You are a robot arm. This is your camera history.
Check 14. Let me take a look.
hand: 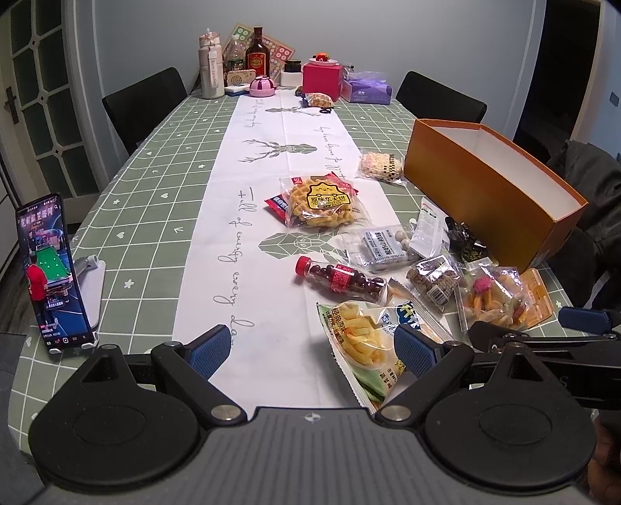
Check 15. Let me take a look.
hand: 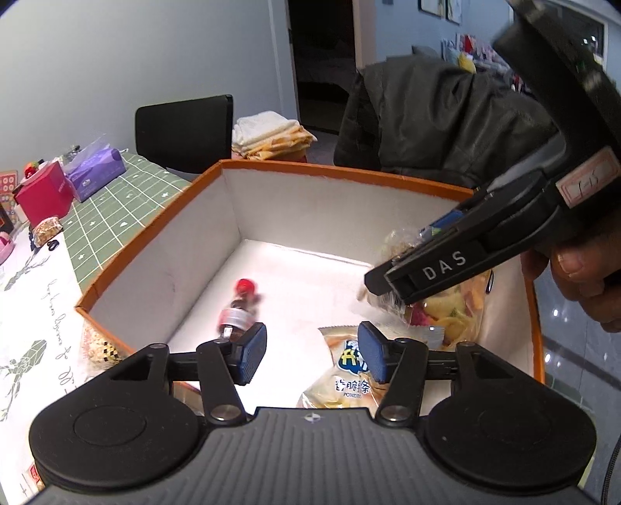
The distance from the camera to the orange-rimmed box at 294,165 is 26.7 cm.
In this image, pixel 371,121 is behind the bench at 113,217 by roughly 20.7 cm.
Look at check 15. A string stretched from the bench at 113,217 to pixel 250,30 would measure 103.2 cm.
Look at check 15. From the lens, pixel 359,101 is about 65.9 cm away.
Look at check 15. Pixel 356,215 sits 28.3 cm from the camera.
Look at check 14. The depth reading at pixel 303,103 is 81.6 cm.
